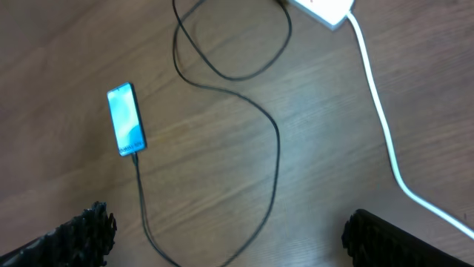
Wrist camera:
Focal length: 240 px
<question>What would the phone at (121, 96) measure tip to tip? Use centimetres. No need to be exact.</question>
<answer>About 16 cm, I think.</answer>
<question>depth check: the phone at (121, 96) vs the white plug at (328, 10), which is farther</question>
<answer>It would be the phone.</answer>
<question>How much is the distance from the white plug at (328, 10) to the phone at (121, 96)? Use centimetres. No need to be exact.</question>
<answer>Best guess: 46 cm.</answer>
